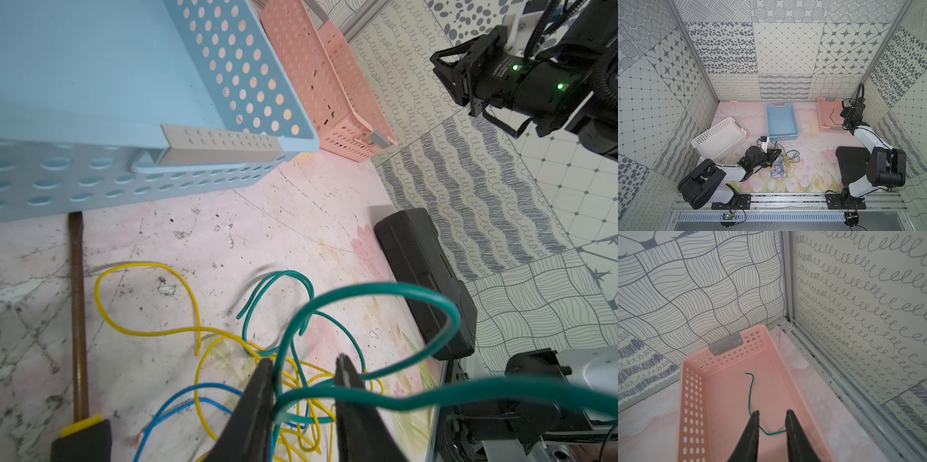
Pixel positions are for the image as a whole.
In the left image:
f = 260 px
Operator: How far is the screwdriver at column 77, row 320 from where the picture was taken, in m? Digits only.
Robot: 0.12
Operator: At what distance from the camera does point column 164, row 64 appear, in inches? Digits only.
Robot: 9
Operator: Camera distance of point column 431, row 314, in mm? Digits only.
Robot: 419
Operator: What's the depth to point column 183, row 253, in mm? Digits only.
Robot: 180
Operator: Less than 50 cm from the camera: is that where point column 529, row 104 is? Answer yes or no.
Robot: yes
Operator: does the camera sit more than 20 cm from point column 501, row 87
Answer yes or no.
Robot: yes
